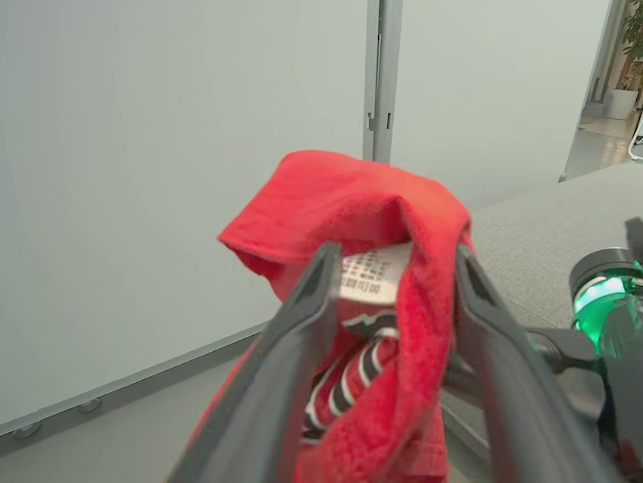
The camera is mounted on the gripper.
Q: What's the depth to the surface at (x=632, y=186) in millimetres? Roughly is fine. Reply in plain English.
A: It's about 760 mm away.
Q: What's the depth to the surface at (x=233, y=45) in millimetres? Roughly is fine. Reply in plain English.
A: It's about 575 mm away.
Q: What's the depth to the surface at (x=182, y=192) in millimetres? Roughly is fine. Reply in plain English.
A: It's about 625 mm away.
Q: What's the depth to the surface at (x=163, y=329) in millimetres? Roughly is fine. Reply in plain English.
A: It's about 701 mm away.
